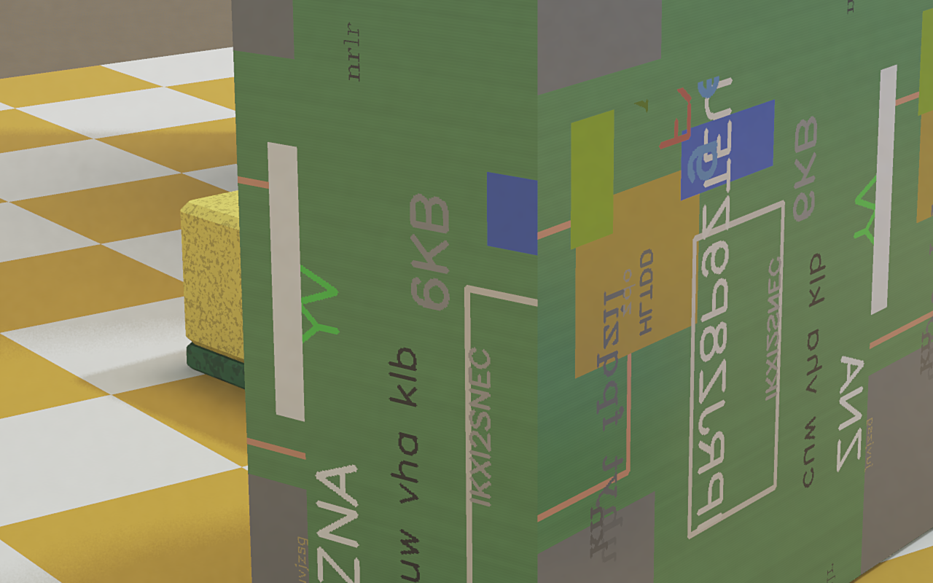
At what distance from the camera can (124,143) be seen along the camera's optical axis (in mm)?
822

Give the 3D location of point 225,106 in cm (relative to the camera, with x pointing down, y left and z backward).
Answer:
(-6.5, 8.4, -87.5)

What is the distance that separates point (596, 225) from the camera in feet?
1.243

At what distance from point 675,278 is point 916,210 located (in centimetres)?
8.4

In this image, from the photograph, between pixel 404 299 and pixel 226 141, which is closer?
pixel 404 299

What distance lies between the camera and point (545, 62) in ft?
1.184

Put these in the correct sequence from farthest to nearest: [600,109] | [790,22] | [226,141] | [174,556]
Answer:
[226,141] > [174,556] > [790,22] > [600,109]

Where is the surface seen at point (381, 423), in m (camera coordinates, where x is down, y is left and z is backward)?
(0.021, 0.013, -0.394)

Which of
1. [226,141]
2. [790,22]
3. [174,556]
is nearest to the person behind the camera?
[790,22]

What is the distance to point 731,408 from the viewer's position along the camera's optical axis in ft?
1.384

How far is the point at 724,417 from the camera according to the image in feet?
1.379

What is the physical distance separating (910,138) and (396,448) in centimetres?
12.4

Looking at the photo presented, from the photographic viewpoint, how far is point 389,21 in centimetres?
37.4

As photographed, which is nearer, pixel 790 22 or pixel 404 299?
pixel 404 299

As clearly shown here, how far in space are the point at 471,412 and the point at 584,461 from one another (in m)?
0.020

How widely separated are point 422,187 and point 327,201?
0.019 metres

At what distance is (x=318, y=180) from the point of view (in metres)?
0.390

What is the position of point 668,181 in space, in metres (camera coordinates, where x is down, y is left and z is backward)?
(-0.017, -0.032, -0.393)

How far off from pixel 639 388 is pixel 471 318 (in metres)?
0.035

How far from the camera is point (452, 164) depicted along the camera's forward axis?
1.224 feet

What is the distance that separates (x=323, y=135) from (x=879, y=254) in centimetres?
12.1

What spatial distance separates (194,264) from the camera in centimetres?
58.5
